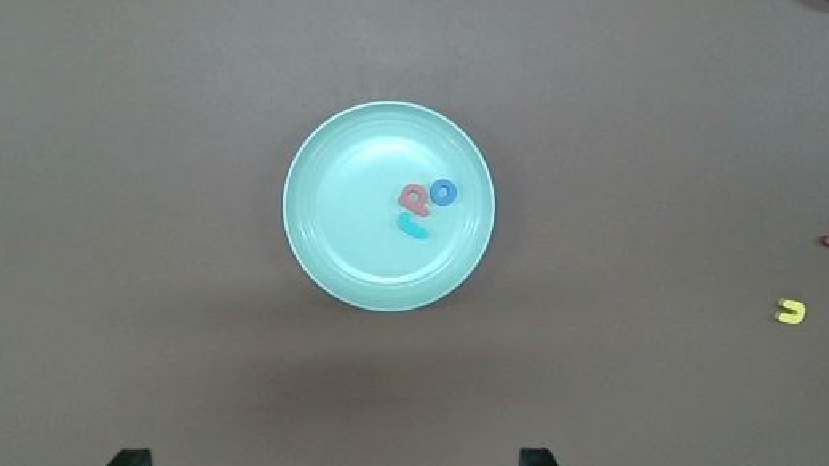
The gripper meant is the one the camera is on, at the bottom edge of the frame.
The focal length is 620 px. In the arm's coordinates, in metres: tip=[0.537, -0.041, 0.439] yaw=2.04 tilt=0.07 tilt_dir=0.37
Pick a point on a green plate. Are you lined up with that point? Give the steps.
Green plate: pixel (388, 249)
Spot straight below the gripper: (369, 223)
Error right in the picture: about 0.018 m
Error up in the picture: about -0.026 m
Picture right, in the arm's axes = (cos(yaw), sin(yaw)) = (cos(2.04), sin(2.04)) = (-0.452, 0.892)
Picture up, in the arm's axes = (-sin(yaw), cos(yaw)) = (-0.892, -0.452)
Move = error right * picture right + error up * picture up = 0.018 * (-0.452, 0.892) + (-0.026) * (-0.892, -0.452) = (0.015, 0.028) m
Goal = tip + move = (0.537, -0.041) + (0.015, 0.028) = (0.552, -0.013) m
Distance to move = sqrt(0.015^2 + 0.028^2) = 0.032 m
Lined up (within 0.02 m)? 0.032 >= 0.02, so no
